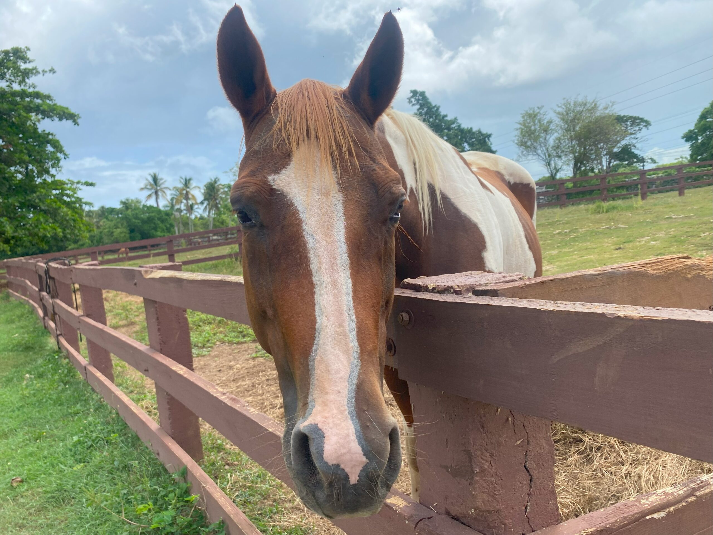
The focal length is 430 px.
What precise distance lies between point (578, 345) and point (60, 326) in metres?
7.14

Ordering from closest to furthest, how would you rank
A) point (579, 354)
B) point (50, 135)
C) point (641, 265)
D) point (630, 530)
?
point (579, 354)
point (630, 530)
point (641, 265)
point (50, 135)

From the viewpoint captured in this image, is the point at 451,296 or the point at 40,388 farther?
the point at 40,388

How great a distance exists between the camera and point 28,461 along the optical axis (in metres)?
3.44

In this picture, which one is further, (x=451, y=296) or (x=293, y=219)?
(x=293, y=219)

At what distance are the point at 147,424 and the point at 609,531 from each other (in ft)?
10.1

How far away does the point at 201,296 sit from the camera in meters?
2.26

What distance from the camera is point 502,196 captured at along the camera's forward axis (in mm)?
3520

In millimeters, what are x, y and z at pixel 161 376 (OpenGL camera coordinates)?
(-1265, -702, -2809)

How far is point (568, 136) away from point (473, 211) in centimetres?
3932

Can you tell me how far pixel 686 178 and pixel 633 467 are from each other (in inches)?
1076

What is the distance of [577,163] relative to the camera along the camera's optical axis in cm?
3709

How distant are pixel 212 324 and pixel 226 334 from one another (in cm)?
66

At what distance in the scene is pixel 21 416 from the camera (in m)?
4.34

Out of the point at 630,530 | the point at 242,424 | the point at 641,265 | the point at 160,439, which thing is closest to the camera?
the point at 630,530

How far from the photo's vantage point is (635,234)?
843cm

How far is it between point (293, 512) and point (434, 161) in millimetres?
2209

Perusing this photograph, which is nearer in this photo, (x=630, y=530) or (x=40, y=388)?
(x=630, y=530)

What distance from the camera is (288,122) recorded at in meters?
1.46

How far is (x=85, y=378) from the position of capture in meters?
4.84

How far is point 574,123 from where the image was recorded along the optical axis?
35875 millimetres

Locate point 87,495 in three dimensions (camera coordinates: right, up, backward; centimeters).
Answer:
(-177, -150, -286)

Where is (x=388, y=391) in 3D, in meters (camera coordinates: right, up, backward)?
(0.31, -1.23, -4.28)
